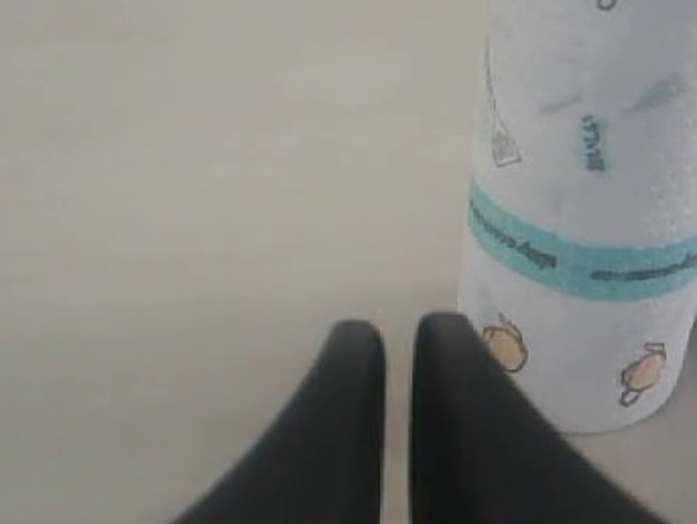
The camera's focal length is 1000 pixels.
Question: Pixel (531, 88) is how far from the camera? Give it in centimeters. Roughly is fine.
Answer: 28 centimeters

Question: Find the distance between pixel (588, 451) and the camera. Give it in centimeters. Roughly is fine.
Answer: 34 centimeters

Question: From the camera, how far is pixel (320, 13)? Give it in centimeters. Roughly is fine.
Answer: 60 centimeters

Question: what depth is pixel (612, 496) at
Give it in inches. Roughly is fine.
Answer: 3 inches

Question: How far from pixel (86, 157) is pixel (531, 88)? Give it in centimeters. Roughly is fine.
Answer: 27 centimeters

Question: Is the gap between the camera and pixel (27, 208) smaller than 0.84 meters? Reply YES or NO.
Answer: YES

